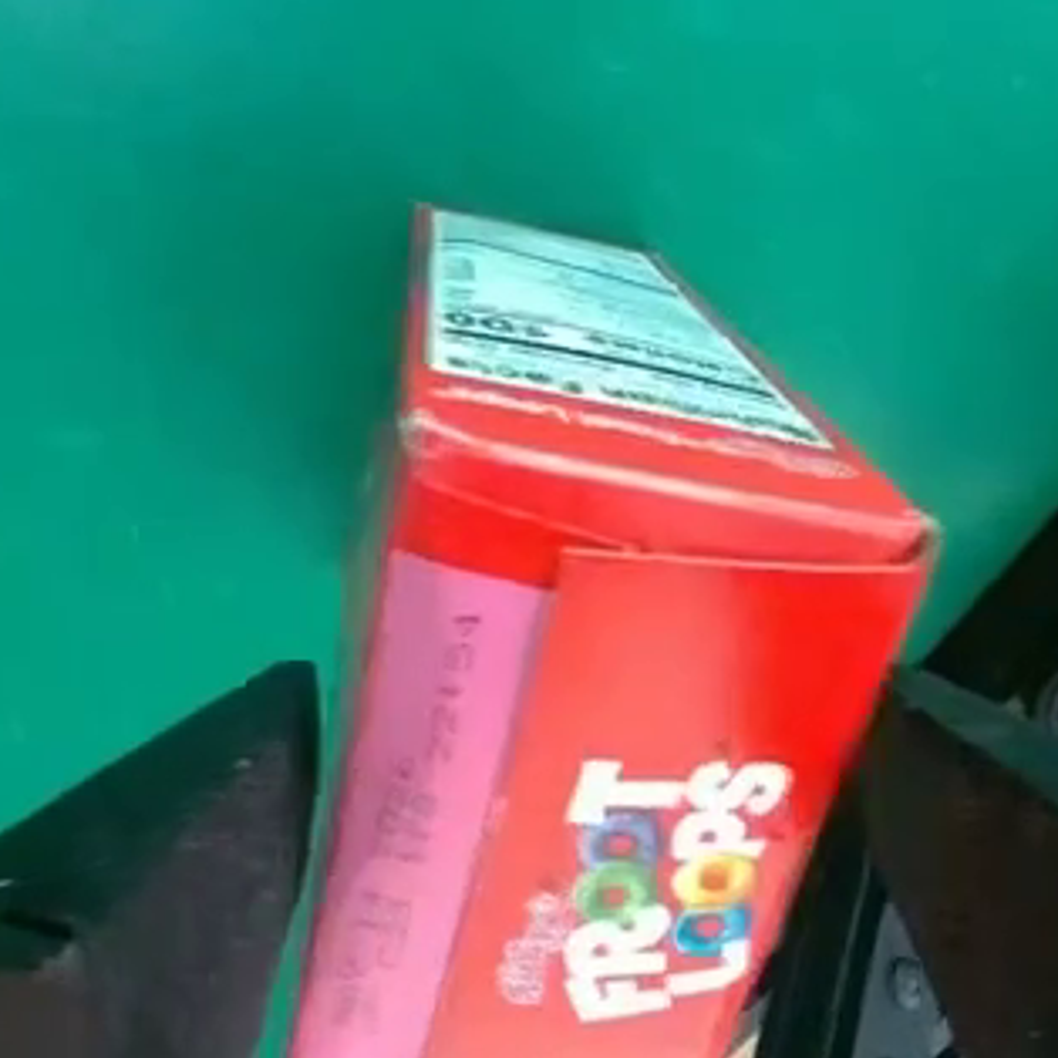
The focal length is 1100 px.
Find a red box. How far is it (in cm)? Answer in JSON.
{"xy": [655, 550], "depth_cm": 8.0}
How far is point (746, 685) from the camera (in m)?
0.086
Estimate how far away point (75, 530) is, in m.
0.206
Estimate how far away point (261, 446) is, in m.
0.202
